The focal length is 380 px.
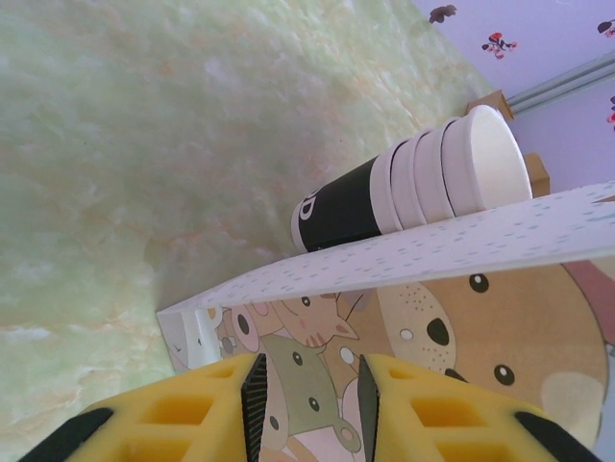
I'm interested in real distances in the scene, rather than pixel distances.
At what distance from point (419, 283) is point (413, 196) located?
4.89 inches

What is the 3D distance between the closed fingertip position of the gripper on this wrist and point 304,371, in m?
0.047

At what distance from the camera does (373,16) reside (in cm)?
49.1

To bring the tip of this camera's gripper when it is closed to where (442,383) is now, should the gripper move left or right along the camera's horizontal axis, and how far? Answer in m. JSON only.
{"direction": "right", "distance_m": 0.025}

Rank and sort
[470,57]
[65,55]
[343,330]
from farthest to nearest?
[470,57]
[65,55]
[343,330]

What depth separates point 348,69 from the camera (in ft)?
1.392

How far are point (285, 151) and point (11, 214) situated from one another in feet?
0.664

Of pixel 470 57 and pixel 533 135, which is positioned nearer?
pixel 470 57

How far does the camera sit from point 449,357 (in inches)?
3.88

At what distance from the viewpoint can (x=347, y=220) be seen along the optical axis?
10.29 inches

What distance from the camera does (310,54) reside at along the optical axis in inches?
15.13

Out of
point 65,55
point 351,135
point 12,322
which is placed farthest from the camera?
point 351,135

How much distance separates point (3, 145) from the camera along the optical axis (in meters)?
0.194

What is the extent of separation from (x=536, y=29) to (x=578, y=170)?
0.269 meters

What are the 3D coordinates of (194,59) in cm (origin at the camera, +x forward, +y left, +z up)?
(28.7, 8.6, 13.1)

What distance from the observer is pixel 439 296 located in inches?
3.91

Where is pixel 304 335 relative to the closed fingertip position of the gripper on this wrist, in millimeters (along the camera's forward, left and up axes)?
(41, 2, -8)

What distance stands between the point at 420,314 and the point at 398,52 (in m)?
0.502

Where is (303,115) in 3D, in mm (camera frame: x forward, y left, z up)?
(357, 4, 109)

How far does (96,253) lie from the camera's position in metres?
0.213

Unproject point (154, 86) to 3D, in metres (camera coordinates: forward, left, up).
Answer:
(0.259, 0.106, 0.100)

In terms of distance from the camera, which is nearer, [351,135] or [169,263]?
[169,263]

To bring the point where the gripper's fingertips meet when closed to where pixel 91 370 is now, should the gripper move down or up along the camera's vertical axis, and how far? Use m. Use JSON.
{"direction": "down", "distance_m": 0.044}

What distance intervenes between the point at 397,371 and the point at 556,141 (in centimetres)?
84.0

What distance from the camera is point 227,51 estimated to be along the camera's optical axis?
1.019 ft

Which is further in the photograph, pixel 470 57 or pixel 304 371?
pixel 470 57
